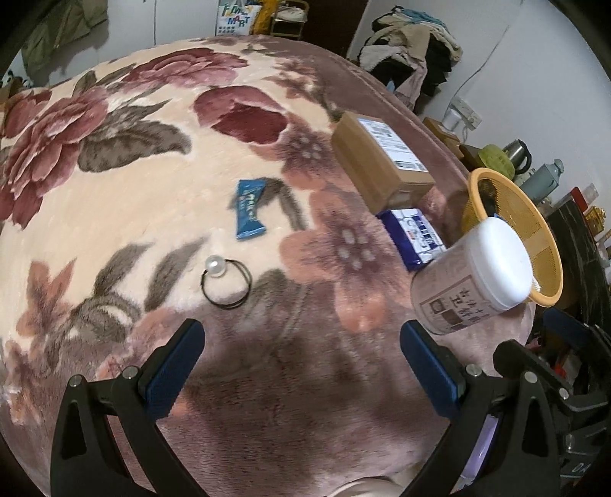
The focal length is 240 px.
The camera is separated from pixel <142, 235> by 23 cm.
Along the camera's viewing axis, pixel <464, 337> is 27 cm out.
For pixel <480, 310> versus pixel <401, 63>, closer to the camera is pixel <480, 310>.
